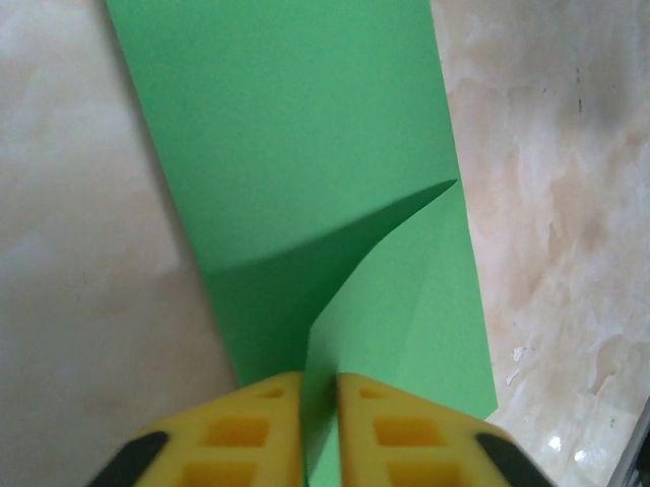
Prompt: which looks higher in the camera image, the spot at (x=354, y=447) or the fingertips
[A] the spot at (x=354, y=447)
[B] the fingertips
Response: B

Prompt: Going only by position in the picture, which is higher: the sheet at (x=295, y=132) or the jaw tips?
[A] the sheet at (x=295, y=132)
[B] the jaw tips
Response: A

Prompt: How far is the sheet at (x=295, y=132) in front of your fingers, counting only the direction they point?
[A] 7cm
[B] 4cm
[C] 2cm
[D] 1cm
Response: B

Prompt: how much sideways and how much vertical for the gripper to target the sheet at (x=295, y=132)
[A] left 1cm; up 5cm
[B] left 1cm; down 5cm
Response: A

